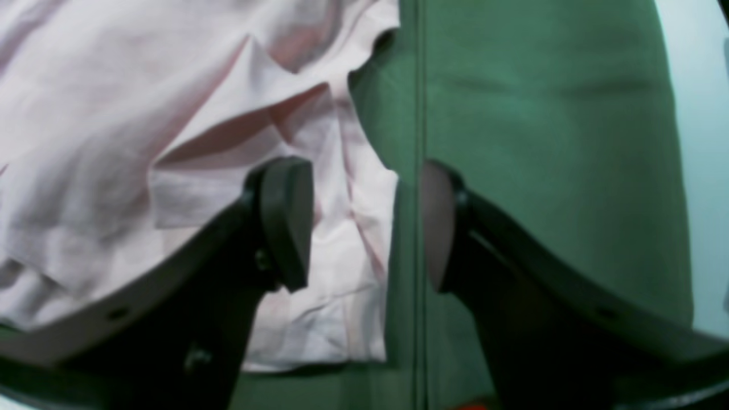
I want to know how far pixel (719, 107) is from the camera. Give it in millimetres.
214

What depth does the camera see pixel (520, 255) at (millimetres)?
68

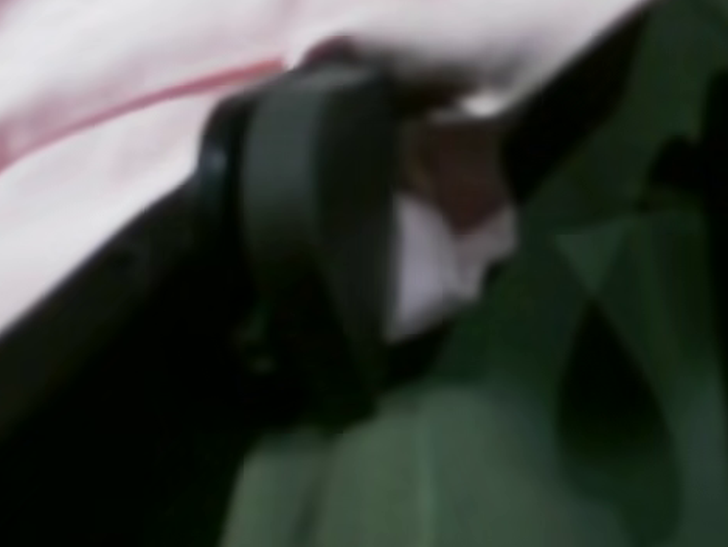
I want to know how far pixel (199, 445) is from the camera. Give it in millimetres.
89

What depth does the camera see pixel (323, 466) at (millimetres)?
116

